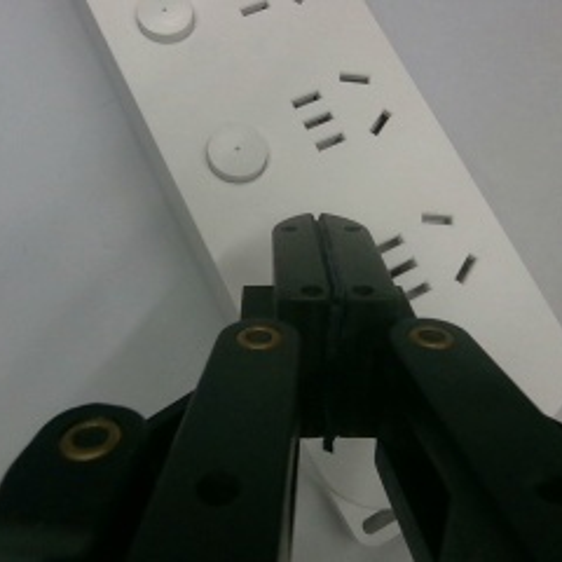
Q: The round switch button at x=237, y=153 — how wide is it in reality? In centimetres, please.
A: 1.4
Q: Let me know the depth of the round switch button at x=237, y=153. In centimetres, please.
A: 12.2
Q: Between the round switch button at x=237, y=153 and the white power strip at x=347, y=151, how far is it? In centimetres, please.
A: 2.7
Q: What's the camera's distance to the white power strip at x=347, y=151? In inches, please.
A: 5.0
